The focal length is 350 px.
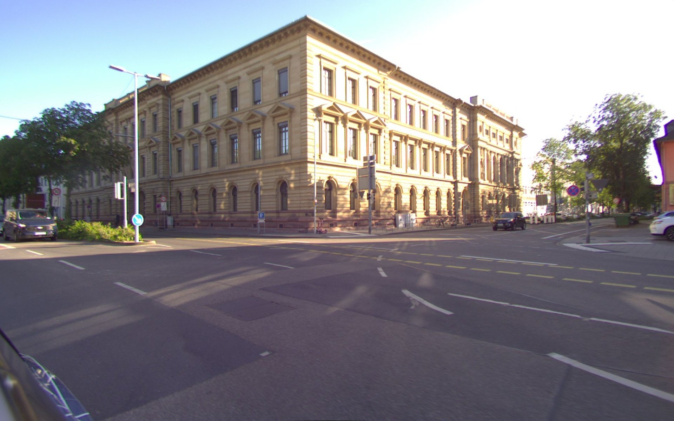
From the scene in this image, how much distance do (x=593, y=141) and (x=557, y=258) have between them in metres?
33.7

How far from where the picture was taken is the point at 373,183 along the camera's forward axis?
28249mm

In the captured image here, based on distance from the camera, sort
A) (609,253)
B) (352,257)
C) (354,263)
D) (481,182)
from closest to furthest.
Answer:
(354,263) → (352,257) → (609,253) → (481,182)

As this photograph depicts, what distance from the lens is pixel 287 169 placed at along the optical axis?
29.0m

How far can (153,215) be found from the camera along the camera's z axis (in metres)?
41.9

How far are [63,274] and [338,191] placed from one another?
22.8 metres

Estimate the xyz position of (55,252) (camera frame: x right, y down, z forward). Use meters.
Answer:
(-11.32, 1.72, 14.35)

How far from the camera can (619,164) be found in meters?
37.0

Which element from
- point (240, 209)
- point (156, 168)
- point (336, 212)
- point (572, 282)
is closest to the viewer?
point (572, 282)

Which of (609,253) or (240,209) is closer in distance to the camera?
(609,253)

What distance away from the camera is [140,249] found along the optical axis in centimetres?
1539

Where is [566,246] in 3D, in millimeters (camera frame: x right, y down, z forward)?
(11094, 1717, 16571)

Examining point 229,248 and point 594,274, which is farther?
point 229,248

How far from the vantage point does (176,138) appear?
40490 mm

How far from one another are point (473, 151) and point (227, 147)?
34.7 m

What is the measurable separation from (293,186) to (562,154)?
169ft

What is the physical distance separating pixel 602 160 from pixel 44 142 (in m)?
54.5

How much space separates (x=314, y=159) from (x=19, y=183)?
33.2 metres

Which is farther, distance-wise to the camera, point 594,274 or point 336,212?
point 336,212

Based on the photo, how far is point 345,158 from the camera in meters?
31.0

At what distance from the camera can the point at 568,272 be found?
843 cm

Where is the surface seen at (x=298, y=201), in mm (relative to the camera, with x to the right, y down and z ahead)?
(-2711, -627, 28214)

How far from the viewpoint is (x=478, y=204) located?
49864mm
